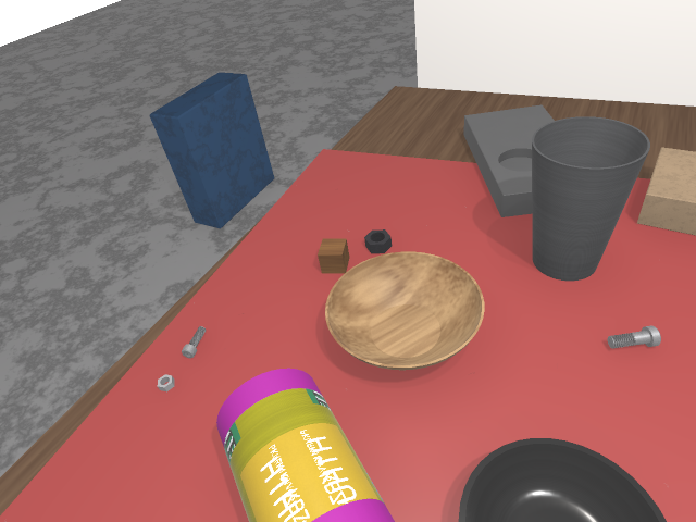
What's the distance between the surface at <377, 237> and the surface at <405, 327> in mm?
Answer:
about 103 mm
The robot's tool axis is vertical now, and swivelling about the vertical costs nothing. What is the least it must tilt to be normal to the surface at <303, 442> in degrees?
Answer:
about 15°
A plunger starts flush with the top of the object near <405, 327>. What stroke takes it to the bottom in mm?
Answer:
about 27 mm
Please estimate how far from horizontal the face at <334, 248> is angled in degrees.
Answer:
about 0°
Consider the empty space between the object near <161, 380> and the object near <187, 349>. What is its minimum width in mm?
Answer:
about 18 mm
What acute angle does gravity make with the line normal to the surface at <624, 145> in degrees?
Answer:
about 84°
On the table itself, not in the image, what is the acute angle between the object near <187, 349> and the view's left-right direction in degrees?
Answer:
about 76°
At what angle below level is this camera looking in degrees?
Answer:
about 40°
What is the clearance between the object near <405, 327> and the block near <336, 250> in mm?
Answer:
about 31 mm
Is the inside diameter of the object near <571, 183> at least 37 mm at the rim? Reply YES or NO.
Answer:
YES
